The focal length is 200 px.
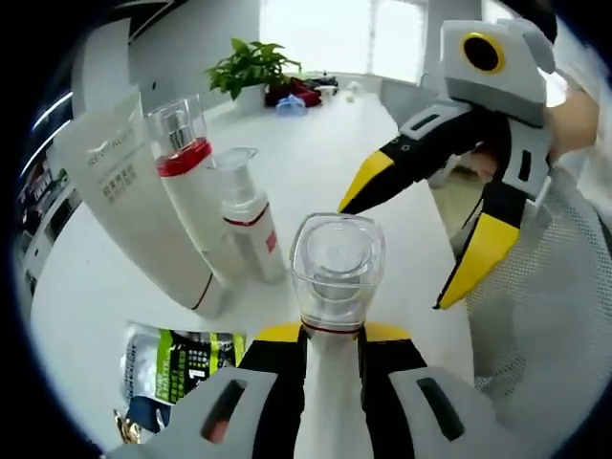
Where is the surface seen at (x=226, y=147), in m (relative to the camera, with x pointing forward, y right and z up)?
(0.426, -0.249, 0.219)

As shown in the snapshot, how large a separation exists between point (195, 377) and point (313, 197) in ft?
0.840

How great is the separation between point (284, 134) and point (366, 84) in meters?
1.599

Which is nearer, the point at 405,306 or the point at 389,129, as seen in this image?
the point at 405,306

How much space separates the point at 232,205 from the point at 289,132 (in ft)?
1.482

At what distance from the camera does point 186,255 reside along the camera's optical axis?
116mm

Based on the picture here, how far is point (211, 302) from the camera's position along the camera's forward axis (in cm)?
14.6

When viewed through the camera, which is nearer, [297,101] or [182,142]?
[182,142]

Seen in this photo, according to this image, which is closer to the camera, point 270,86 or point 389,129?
point 389,129

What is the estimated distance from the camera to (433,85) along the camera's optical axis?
1.359 metres

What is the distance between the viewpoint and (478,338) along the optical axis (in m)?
0.142

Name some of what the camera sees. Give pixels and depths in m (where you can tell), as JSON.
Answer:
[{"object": "white worktop", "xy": [325, 172], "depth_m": 0.328}, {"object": "clear-capped bottle", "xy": [335, 263]}]

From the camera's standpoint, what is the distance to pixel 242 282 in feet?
0.601

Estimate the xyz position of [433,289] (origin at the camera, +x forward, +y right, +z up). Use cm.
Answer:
(18.2, 11.0, -5.5)

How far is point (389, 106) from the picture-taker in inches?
43.94

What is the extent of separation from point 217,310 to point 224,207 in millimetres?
99

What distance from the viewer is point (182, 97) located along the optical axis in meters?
1.614

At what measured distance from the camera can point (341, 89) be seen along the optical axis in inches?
52.46
